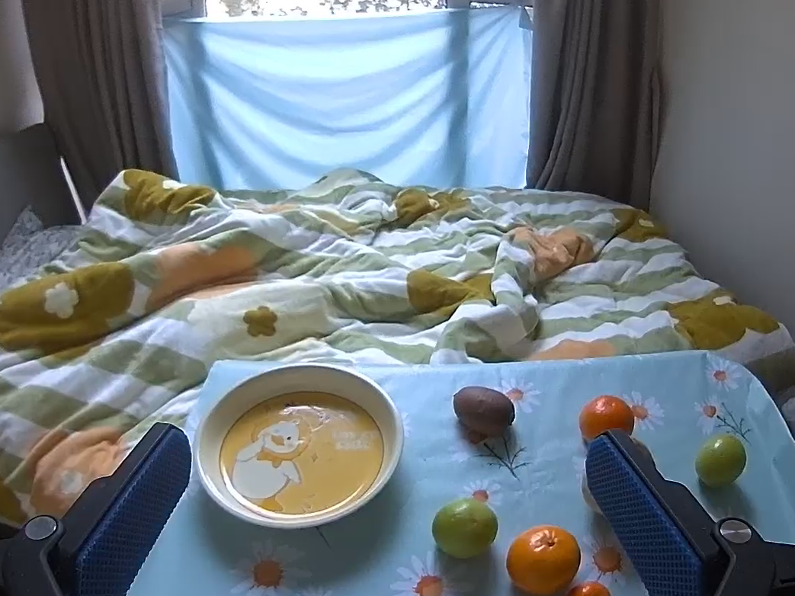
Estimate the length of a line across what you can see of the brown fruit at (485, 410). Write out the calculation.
Actual size ≈ 6.5 cm
Opposite edges: (454, 395), (512, 424)
Apparent size = √((512 - 454)² + (424 - 395)²) = 65 px
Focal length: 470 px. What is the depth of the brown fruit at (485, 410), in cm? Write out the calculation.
Distance from the camera = focal length × actual size / apparent size = 470 × 6.5 / 65 = 47.0 cm
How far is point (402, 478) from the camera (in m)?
0.413
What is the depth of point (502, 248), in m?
1.011
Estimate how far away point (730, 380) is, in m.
0.478
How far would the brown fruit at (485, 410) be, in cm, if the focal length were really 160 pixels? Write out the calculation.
Distance from the camera = focal length × actual size / apparent size = 160 × 6.5 / 65 = 16.0 cm
